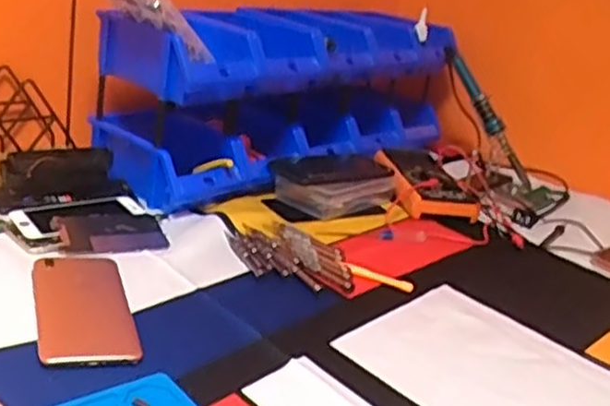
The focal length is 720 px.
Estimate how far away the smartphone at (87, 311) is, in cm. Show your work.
Edges: (36, 344), (141, 344)
Actual size across the view ≈ 8.5 cm
Size in pixels = 141 − 36 = 105 px
Distance from the camera = focal length × actual size / size in pixels = 720 × 8.5 / 105 = 58.3 cm
